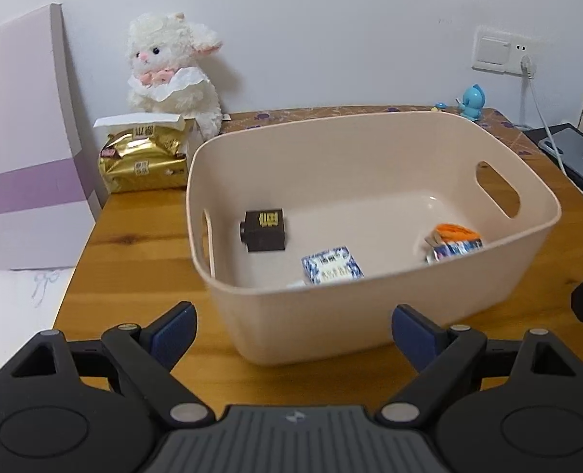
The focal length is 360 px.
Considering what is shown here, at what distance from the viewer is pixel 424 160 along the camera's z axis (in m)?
0.404

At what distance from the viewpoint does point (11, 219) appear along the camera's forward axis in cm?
62.4

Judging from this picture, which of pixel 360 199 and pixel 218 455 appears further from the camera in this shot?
pixel 360 199

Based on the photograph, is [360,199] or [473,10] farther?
[473,10]

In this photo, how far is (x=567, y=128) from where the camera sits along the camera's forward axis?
66.6cm

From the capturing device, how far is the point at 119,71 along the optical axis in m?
0.572

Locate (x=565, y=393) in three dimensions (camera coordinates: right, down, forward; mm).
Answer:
(58, 34, 54)

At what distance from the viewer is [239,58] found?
0.590m

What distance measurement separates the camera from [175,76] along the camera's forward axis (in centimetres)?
48.2

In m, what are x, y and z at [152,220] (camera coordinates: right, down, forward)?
(-0.178, -0.019, 0.436)

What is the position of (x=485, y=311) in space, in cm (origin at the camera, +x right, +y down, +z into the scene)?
(19.0, 7.5, 31.2)

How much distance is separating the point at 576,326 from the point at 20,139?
90.9 centimetres

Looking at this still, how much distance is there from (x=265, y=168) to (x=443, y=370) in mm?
322

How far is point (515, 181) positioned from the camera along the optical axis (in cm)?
30.2

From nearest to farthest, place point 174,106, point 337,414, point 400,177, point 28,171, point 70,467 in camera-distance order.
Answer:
point 70,467, point 337,414, point 400,177, point 174,106, point 28,171

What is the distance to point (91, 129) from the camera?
2.106ft

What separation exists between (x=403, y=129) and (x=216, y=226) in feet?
0.747

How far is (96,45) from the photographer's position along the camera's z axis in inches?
20.84

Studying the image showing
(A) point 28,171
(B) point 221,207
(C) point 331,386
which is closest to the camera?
(C) point 331,386

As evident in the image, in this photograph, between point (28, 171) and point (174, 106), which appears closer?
point (174, 106)

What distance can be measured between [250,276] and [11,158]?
589 millimetres

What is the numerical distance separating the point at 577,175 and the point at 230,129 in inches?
27.51

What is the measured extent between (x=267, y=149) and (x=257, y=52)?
0.331 meters
